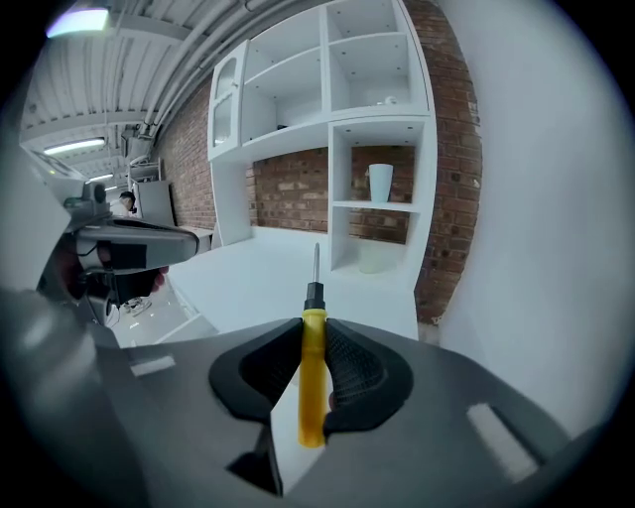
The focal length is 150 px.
- depth reading for the white cup @ (379,183): 44 cm
- straight-line distance point (304,117) to the screwdriver @ (312,382): 92 cm
- range to the screwdriver @ (312,382): 9 cm
- point (393,174)-to-point (210,207) depth gap: 73 cm
- straight-line distance point (393,174) to the white cup @ (379,183): 25 cm
